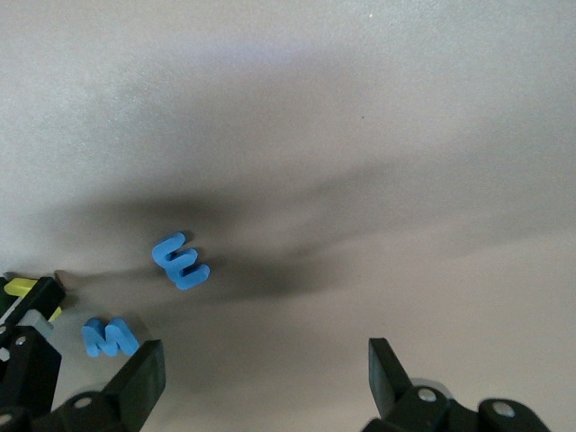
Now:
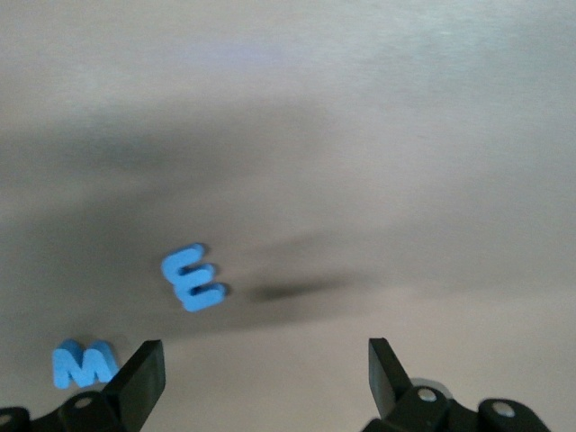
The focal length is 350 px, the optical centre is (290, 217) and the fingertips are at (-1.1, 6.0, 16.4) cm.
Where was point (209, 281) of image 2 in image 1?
[195, 263]
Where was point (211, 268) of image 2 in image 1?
[195, 252]
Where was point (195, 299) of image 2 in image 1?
[185, 279]
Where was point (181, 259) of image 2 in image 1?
[167, 247]
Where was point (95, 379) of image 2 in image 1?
[118, 349]
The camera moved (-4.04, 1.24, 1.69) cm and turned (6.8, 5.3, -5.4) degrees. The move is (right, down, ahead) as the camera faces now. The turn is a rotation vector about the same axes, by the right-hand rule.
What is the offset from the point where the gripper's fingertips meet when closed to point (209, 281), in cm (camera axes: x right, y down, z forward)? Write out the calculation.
Match in image 1: (195, 263)
Lens distortion: small
With the camera's turn undone = (195, 263) rotated by (-6.8, -5.3, 5.4) degrees = (151, 297)
Disparity in x = 151 - 209 = -58 px
Pixels from centre = 151 - 290 = -139 px
Depth = (focal length · move right - pixels from centre · move ahead) / disparity = (350 · (-4.04) - (-139) · 1.69) / (-58) = (-1414 - (-234.91)) / (-58) = -1179.09 / (-58) = 20.3 cm
Right of the camera = (x - centre x) · depth / focal length = (209 - 290) · 20.3 / 350 = -4.7 cm
Down from the camera = (y - centre y) · depth / focal length = (281 - 217) · 20.3 / 350 = 3.7 cm
From the fingertips = (right, down, depth) - fingertips = (-4.7, 3.7, 20.3) - (-1.1, 6.0, 16.4) = (-3.6, -2.3, 3.9) cm
Between the fingers? no
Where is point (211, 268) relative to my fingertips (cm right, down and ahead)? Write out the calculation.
Match in image 1: (195, 252)
Lens distortion: small
With the camera's turn undone = (195, 252) rotated by (-6.8, -5.3, 5.4) degrees = (152, 285)
Disparity in x = 152 - 211 = -59 px
Pixels from centre = 152 - 290 = -138 px
Depth = (focal length · move right - pixels from centre · move ahead) / disparity = (350 · (-4.04) - (-138) · 1.69) / (-59) = (-1414 - (-233.22)) / (-59) = -1180.78 / (-59) = 20.0 cm
Right of the camera = (x - centre x) · depth / focal length = (211 - 290) · 20.0 / 350 = -4.5 cm
Down from the camera = (y - centre y) · depth / focal length = (268 - 217) · 20.0 / 350 = 2.9 cm
From the fingertips = (right, down, depth) - fingertips = (-4.5, 2.9, 20.0) - (-1.1, 6.0, 16.4) = (-3.4, -3.1, 3.6) cm
Between the fingers? no
